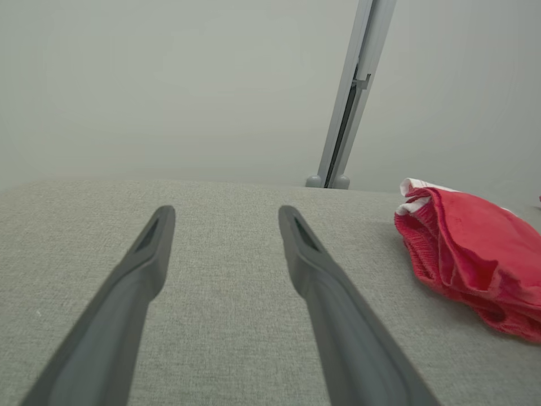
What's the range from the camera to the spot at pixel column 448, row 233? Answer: That's 238 mm.
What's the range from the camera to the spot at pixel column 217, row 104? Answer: That's 674 mm.
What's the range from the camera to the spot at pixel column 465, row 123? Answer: That's 781 mm.
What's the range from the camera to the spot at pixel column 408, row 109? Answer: That's 745 mm.
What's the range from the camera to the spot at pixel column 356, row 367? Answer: That's 56 mm.
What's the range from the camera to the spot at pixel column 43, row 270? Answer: That's 212 mm.
